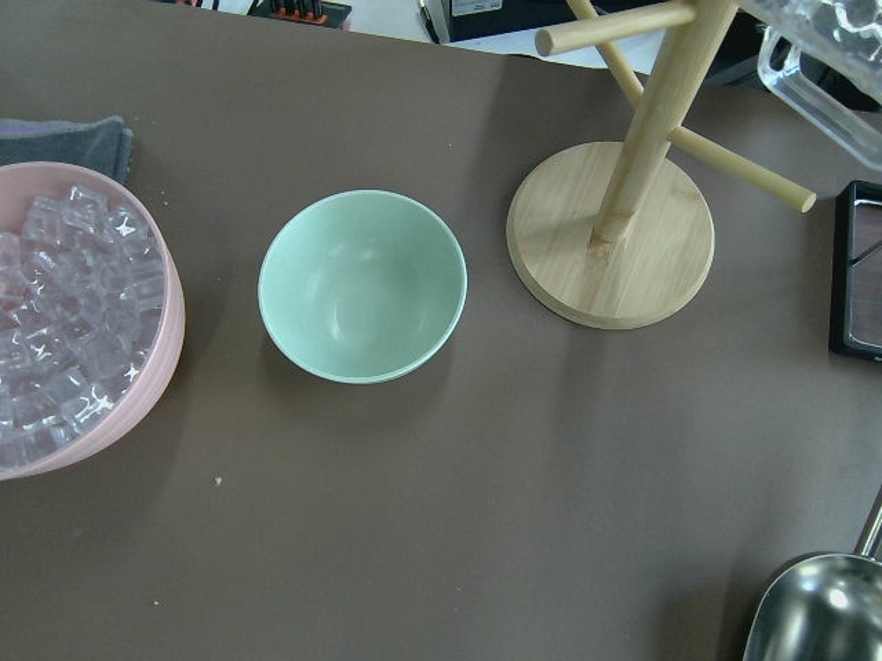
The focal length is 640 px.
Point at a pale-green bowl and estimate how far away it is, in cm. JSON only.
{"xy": [363, 274], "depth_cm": 45.9}
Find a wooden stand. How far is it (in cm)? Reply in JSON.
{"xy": [611, 227], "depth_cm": 44.0}
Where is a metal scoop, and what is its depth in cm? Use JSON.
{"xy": [819, 612], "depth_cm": 36.7}
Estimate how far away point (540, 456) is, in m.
0.425
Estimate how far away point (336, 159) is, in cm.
50.6
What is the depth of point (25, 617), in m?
0.402
